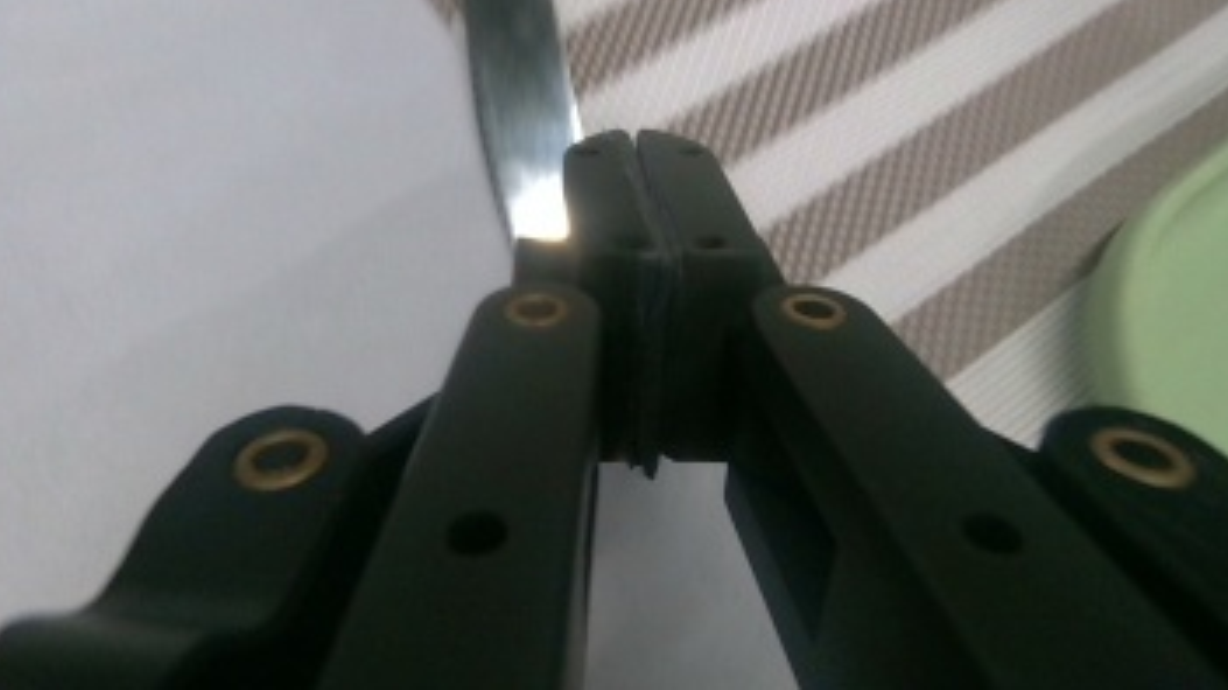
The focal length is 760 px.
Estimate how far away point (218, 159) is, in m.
0.114
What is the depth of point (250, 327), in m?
0.107
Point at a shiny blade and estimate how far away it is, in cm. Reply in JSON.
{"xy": [516, 43], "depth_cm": 12.2}
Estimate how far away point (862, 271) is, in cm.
11.5
